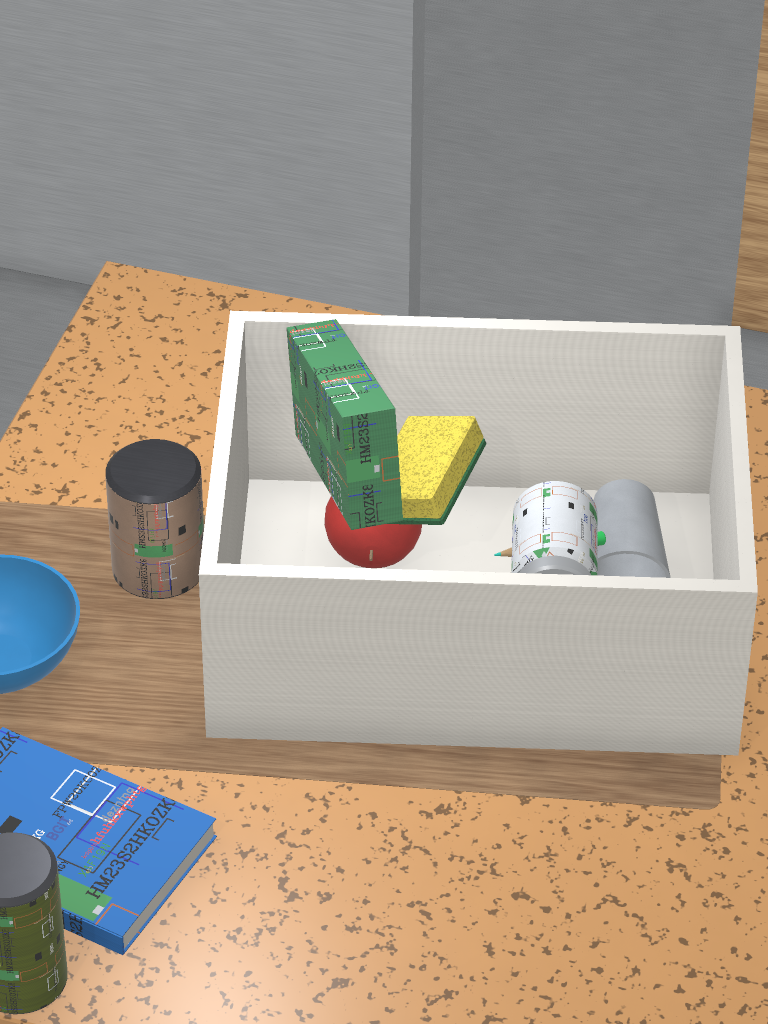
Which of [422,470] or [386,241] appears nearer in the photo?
[422,470]

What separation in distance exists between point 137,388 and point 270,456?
0.169 metres

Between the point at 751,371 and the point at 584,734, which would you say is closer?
the point at 584,734

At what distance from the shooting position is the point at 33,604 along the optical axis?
2.488 metres

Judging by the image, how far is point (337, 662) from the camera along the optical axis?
92.60 inches

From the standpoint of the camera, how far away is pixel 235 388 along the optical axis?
244.8 cm

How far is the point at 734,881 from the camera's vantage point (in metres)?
2.311

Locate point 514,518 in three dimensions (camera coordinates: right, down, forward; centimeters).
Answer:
(9.8, 0.5, 241.5)

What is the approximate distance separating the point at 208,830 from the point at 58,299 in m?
1.666

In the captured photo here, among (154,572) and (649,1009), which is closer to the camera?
(649,1009)

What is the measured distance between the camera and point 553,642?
2.329m

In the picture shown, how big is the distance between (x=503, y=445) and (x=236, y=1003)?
0.570 metres

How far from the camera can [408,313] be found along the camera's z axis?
379.0 cm

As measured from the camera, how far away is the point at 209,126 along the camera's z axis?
3.692m

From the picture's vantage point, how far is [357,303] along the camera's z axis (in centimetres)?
380.3

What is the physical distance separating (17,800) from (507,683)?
1.210 feet

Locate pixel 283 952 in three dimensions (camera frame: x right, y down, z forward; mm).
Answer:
(-71, 311, 2260)
